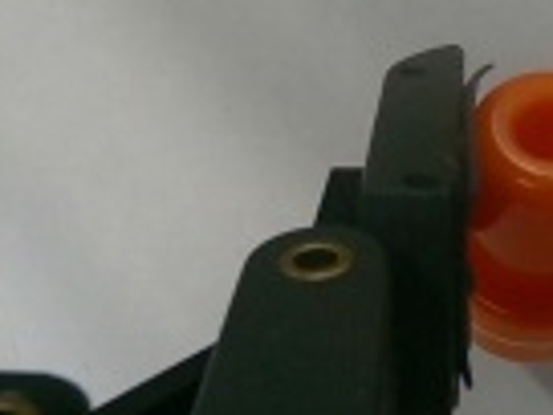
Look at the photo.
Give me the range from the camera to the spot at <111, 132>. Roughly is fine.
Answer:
It's about 0.18 meters away.
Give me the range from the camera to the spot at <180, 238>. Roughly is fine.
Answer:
It's about 0.16 meters away.
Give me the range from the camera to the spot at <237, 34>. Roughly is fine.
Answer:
It's about 0.18 meters away.
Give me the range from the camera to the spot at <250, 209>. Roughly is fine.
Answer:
It's about 0.16 meters away.
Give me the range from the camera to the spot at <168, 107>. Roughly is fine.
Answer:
It's about 0.18 meters away.
